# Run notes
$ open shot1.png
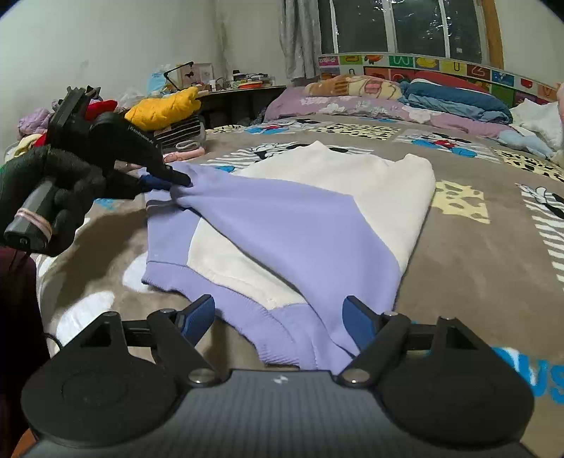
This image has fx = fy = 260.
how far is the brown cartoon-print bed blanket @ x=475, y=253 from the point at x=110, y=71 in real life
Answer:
210.0 cm
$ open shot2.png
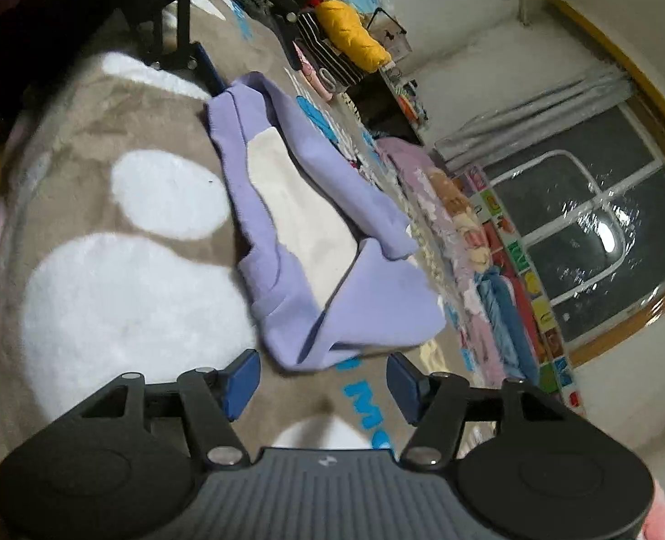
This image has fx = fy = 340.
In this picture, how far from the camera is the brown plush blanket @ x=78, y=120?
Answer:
12.2 cm
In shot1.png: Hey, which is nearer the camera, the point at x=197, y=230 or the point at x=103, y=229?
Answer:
the point at x=197, y=230
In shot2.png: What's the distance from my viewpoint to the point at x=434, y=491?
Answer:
4.6 cm
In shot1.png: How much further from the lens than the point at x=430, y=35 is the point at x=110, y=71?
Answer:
19.8 cm
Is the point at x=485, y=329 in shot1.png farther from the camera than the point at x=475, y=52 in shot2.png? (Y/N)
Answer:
N
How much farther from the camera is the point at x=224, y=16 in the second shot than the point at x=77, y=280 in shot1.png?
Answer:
14.6 cm
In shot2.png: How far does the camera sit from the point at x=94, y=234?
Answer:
11.4 cm
